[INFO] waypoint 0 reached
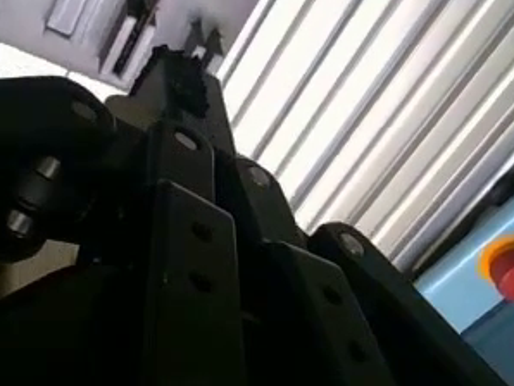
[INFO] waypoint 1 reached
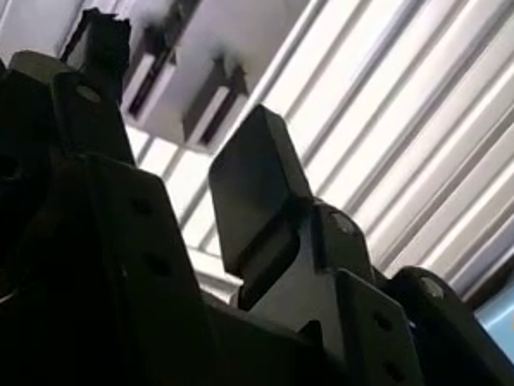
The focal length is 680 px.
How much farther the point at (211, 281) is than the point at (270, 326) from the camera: 0.304 m.
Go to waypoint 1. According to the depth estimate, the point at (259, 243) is 0.130 m from the camera.
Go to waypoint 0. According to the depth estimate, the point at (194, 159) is 0.113 m from the camera.
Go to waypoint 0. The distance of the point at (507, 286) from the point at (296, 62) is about 0.175 m.
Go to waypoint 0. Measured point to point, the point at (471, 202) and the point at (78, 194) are 0.368 m apart.
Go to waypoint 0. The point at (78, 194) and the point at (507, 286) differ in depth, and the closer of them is the point at (78, 194).
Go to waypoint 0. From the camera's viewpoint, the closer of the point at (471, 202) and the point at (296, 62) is the point at (296, 62).
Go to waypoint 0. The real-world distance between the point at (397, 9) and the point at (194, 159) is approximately 0.266 m.
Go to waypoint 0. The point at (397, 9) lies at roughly 0.350 m from the camera.
